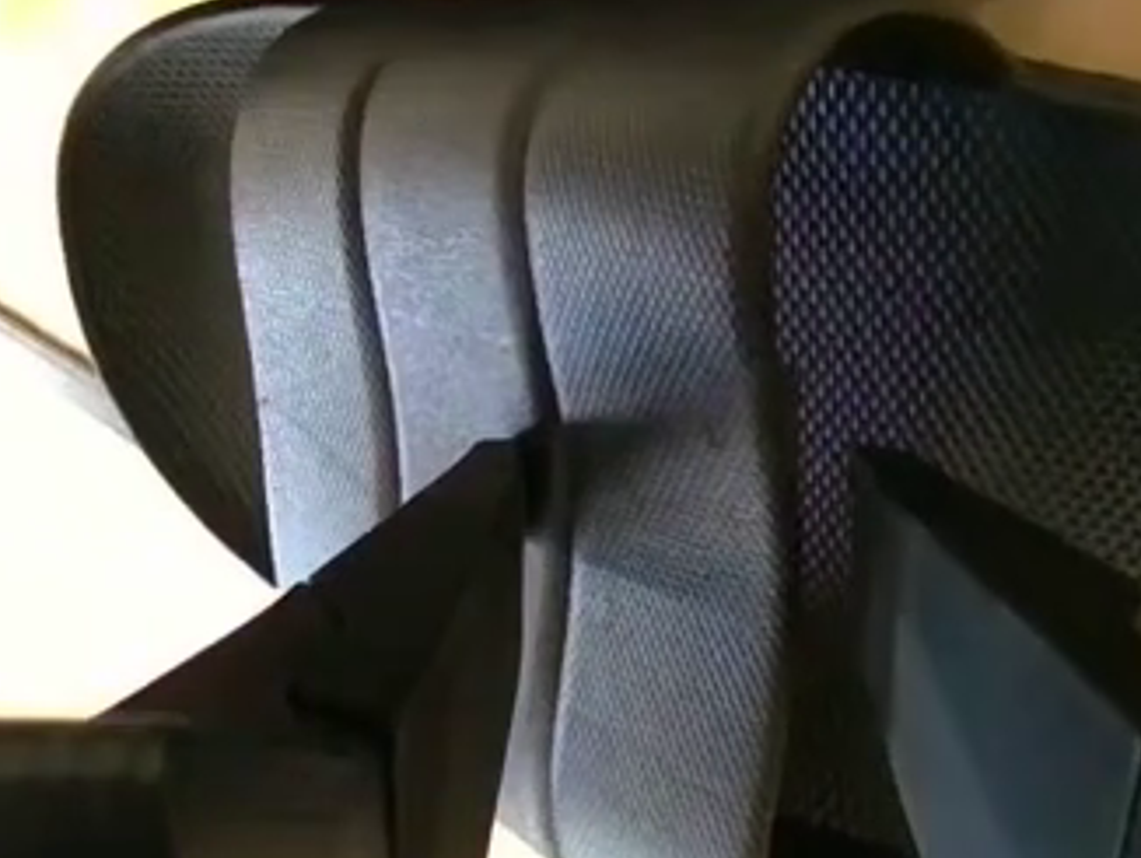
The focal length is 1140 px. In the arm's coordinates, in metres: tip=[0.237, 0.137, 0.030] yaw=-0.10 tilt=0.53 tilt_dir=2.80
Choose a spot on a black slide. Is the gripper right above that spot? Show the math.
Black slide: at (523, 365)
Where the gripper would land: (708, 504)
Offset right in the picture ≈ -0.020 m
Offset up in the picture ≈ 0.011 m
Picture right, in the arm's axes = (cos(yaw), sin(yaw)) = (cos(-0.10), sin(-0.10)) = (0.995, -0.100)
Picture up, in the arm's axes = (-sin(yaw), cos(yaw)) = (0.100, 0.995)
Move = offset right × picture right + offset up × picture up = -0.020 × (0.995, -0.100) + 0.011 × (0.100, 0.995) = (-0.019, 0.013) m
New position = tip + move = (0.237, 0.137) + (-0.019, 0.013) = (0.218, 0.150) m
Distance to move = √((-0.019)² + 0.013²) = 0.023 m
Lined up (within 0.02 m)? 0.023 ≥ 0.02, so no
